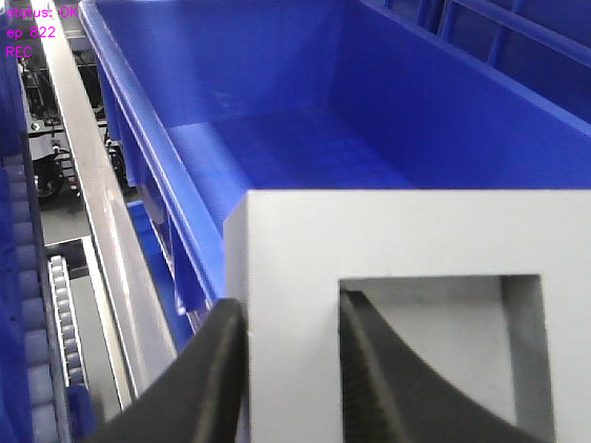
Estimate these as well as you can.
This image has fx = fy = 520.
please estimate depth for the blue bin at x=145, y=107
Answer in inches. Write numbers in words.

fifteen inches

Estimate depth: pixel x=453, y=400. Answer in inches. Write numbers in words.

three inches

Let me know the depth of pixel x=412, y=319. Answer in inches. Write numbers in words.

five inches

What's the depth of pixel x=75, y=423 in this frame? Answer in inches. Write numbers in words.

sixteen inches

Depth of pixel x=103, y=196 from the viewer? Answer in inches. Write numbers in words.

eighteen inches

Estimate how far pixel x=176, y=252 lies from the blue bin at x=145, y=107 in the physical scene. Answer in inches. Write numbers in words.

four inches

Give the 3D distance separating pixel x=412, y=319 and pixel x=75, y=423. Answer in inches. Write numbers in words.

fourteen inches

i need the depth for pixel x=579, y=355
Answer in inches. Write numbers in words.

five inches

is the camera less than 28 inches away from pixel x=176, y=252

yes

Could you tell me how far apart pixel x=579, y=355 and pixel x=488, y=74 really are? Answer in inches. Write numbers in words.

seventeen inches

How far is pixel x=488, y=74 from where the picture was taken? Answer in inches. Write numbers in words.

twenty inches

